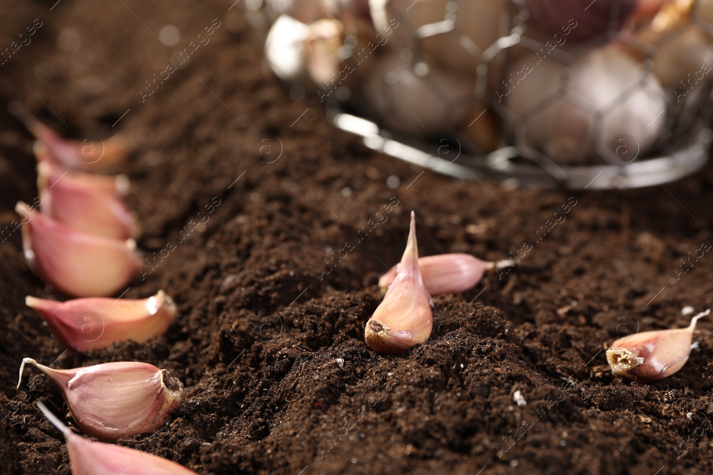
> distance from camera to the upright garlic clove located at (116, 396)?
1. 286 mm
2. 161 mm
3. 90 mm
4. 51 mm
2
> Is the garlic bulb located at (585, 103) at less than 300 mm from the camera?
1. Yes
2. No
1
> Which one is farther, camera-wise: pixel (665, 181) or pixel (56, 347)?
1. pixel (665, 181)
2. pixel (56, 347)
1
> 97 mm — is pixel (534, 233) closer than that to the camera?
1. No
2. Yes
1
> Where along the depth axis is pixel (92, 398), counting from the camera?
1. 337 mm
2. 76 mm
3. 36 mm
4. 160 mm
4
